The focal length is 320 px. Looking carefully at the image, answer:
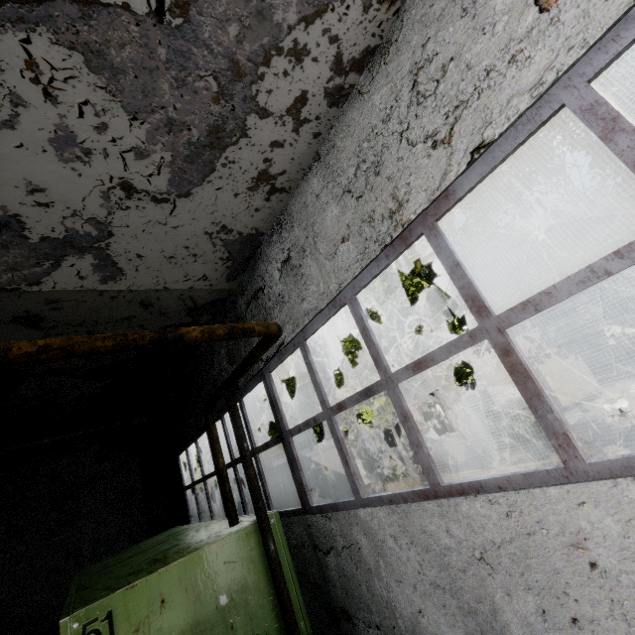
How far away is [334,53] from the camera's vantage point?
3246mm

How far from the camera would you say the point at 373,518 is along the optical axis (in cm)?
387

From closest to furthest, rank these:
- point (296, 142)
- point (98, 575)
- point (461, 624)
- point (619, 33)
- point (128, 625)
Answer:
point (619, 33) → point (128, 625) → point (461, 624) → point (296, 142) → point (98, 575)

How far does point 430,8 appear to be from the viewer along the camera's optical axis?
2.88 m

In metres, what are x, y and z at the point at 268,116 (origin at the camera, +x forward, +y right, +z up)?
(3.58, -0.55, 2.27)

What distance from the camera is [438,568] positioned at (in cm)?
320

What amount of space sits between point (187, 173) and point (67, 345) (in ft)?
9.12

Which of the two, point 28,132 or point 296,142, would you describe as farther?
point 296,142

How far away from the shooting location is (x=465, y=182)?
2771mm

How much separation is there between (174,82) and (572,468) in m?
4.64

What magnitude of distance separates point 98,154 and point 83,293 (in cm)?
262

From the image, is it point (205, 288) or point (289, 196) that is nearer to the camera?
point (289, 196)

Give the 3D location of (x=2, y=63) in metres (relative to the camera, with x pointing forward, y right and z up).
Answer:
(2.46, -2.44, 1.96)

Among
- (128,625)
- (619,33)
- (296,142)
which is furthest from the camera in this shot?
(296,142)

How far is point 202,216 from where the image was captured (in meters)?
4.54

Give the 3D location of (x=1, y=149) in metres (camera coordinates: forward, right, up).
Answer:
(2.95, -2.93, 1.56)

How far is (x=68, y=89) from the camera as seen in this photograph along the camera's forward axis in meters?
2.74

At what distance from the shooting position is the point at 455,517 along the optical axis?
9.88 feet

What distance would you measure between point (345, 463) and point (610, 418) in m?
16.8

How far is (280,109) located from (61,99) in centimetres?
203

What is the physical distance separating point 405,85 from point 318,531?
19.1 feet

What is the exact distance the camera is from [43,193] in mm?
3445
